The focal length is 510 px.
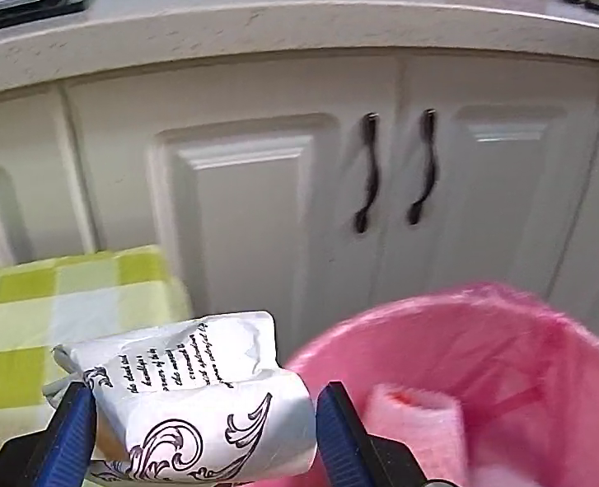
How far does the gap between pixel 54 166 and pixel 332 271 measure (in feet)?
1.013

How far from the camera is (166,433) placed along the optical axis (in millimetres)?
108

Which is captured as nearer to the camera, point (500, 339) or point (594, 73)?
point (500, 339)

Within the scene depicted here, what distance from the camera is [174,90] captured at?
0.392 m

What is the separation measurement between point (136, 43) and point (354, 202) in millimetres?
268

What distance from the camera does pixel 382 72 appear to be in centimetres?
43.9

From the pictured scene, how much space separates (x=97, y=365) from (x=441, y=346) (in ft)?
0.751

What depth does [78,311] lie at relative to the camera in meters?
0.363

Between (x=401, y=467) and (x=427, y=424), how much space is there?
0.206m

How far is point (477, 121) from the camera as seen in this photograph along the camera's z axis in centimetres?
50.4

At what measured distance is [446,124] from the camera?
1.619ft

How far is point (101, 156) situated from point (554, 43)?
448 millimetres

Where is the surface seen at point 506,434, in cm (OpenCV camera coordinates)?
(15.0, 12.9, 31.8)

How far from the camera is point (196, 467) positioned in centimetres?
11.0

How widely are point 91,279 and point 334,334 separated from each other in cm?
23.4

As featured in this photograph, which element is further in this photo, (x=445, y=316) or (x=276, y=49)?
(x=276, y=49)

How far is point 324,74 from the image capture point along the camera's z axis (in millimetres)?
424

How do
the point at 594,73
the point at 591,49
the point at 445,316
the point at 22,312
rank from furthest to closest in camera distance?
the point at 594,73
the point at 591,49
the point at 22,312
the point at 445,316

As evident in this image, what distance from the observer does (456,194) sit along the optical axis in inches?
21.57

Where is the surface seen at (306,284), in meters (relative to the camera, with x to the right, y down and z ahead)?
(0.008, 0.045, 0.558)

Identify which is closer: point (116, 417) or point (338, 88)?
point (116, 417)

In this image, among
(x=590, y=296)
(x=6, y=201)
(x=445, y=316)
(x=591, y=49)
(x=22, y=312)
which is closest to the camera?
(x=445, y=316)

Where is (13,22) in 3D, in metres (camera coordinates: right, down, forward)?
(-0.229, -0.191, 0.347)
